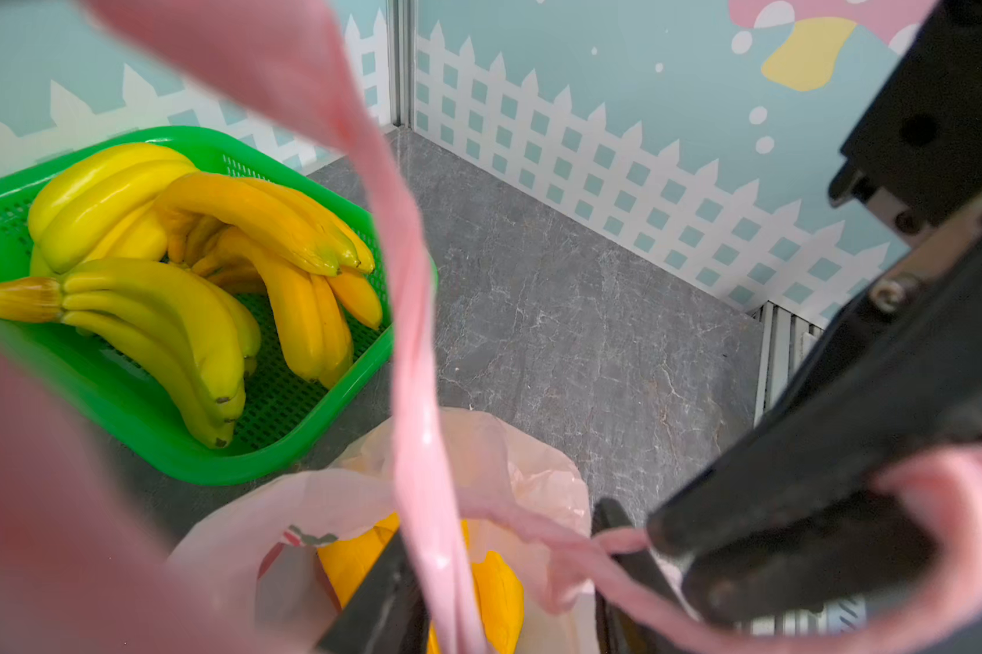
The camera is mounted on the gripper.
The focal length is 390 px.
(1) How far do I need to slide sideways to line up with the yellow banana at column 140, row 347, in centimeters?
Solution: left 32.3
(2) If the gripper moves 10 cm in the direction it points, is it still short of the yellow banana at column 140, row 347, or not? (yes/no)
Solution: yes
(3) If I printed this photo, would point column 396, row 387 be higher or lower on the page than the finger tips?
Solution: higher
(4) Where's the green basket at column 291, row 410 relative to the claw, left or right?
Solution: left
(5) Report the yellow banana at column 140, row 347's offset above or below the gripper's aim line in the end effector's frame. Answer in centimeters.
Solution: down 8.0
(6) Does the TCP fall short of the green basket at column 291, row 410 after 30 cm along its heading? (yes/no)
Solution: no
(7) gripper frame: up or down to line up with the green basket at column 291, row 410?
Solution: down
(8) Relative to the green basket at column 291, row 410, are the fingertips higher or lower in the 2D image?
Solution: lower
